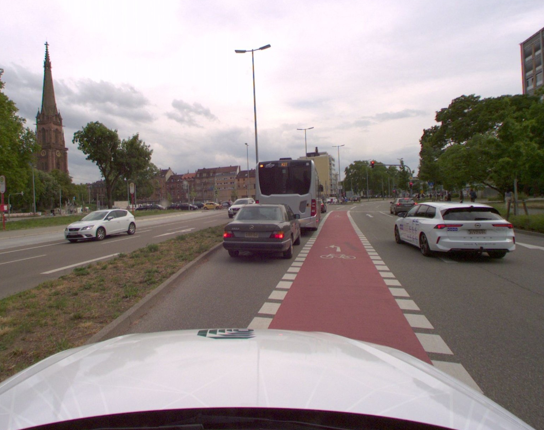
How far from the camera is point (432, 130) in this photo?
81423 mm

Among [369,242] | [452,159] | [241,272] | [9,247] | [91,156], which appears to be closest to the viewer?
[241,272]

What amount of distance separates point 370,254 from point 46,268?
339 inches

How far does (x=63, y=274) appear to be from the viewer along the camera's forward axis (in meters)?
7.30

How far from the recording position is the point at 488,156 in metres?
18.2

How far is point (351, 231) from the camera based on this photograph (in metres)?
16.6

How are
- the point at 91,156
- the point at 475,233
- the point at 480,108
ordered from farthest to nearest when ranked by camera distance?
1. the point at 480,108
2. the point at 91,156
3. the point at 475,233

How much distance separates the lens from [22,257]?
10.7 metres

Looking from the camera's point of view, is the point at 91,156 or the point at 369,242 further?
the point at 91,156

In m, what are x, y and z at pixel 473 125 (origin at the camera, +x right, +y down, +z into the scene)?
(35.56, -16.07, 67.82)

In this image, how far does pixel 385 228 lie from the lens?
1848 cm

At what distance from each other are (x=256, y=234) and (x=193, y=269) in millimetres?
1769

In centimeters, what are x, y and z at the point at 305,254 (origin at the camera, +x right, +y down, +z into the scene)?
(82, 106, 986)

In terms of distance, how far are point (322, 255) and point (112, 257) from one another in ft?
18.5

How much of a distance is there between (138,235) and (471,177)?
42926mm

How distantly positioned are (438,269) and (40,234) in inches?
834

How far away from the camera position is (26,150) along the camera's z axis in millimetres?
40898

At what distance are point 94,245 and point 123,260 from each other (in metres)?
6.31

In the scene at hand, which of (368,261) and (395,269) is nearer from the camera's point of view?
(395,269)

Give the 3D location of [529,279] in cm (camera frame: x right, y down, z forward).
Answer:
(458, 113, 712)

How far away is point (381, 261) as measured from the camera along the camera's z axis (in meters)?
8.97

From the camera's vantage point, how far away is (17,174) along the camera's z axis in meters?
38.7
